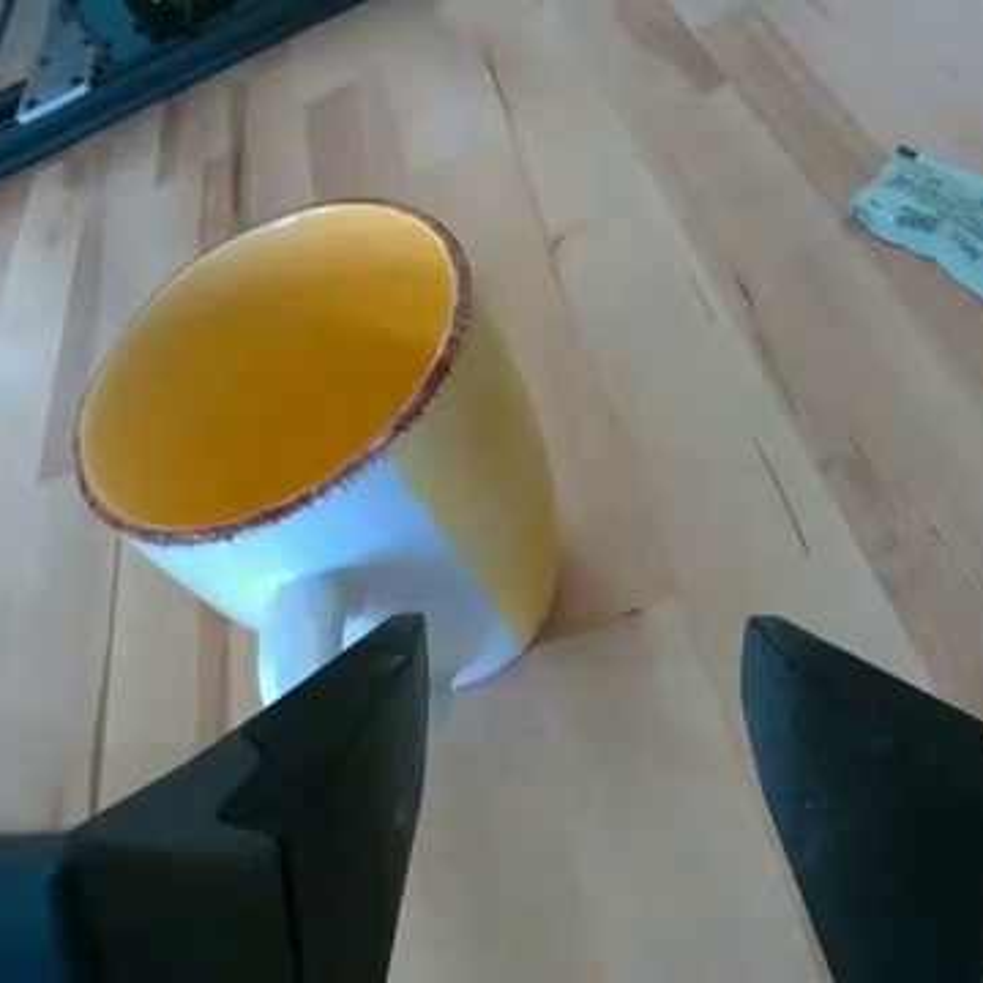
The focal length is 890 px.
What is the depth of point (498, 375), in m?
0.173
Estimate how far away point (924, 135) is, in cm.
28.9
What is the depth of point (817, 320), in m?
0.261
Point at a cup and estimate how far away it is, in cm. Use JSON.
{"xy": [217, 451], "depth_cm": 19.7}
